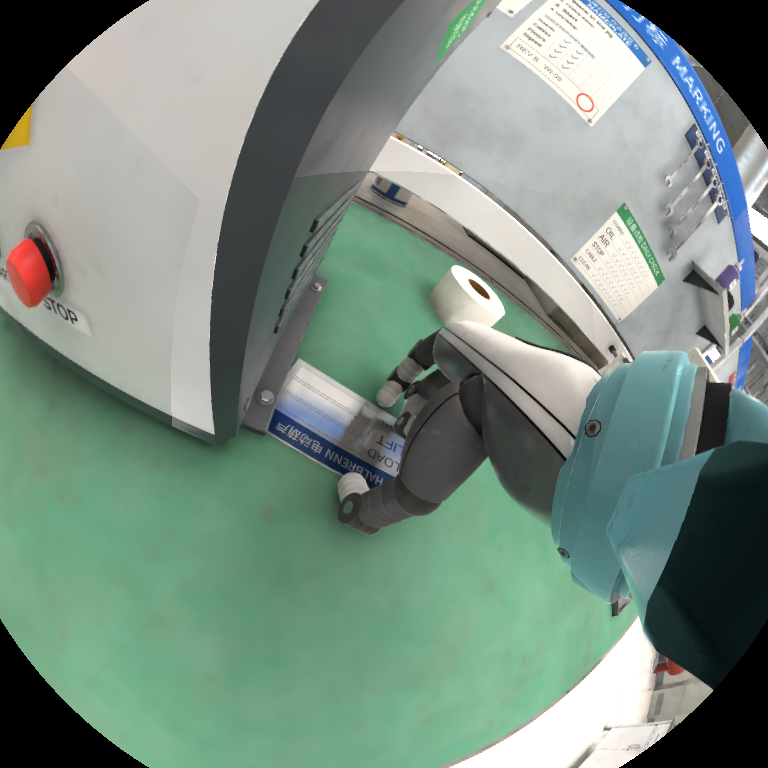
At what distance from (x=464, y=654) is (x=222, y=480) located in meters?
0.190

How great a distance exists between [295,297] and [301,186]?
0.095 metres

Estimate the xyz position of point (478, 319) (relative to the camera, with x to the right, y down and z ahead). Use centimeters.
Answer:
(11.1, -7.6, 30.0)

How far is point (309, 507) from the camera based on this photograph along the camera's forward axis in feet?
0.436

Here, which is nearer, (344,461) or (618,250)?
(344,461)

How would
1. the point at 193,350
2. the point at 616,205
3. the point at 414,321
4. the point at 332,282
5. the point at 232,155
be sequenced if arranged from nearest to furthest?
1. the point at 232,155
2. the point at 193,350
3. the point at 332,282
4. the point at 414,321
5. the point at 616,205

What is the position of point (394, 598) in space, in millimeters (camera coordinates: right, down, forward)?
(6, 123, 122)

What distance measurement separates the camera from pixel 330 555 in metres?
0.123

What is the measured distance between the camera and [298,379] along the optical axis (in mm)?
172

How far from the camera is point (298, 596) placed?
10.1 centimetres

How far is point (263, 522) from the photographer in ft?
0.380

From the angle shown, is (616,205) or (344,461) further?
(616,205)

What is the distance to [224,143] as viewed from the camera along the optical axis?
0.080ft

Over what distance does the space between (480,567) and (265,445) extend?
0.560ft

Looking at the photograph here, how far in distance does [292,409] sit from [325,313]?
0.099 meters

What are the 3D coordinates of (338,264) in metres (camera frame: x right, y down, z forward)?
(-0.050, -0.132, 0.277)

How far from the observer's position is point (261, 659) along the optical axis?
71mm

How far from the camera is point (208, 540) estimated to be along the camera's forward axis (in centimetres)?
9.6

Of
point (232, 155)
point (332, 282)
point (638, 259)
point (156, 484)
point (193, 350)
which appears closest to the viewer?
point (232, 155)

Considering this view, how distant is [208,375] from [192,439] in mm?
78

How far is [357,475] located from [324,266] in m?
0.216

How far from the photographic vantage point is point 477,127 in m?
0.302

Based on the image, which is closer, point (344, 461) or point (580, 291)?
point (344, 461)
